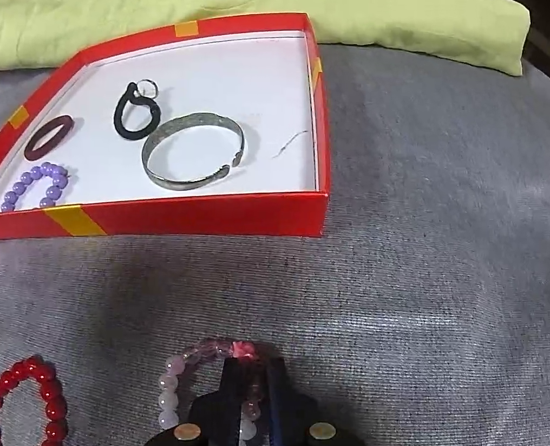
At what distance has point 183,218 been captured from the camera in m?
0.15

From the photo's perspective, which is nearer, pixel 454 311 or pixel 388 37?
pixel 454 311

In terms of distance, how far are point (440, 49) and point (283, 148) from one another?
266mm

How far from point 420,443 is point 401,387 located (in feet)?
0.08

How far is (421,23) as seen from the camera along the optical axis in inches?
11.26

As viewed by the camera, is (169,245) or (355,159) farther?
(355,159)

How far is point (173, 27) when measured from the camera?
1.000ft

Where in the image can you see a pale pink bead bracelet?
(183,364)

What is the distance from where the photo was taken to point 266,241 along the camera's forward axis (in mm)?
156

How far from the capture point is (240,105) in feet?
0.74

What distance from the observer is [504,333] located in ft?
0.40

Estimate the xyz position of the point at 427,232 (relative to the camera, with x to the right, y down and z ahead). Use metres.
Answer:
(0.078, 0.003, 0.159)

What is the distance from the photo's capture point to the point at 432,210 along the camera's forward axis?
0.555 ft

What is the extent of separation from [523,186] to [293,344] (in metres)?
0.20

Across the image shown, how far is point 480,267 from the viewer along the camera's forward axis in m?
0.15

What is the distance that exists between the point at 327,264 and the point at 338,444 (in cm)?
9.1

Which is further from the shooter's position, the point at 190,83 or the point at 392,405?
the point at 190,83

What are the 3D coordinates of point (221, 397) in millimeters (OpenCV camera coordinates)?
(-15, 48, 82)
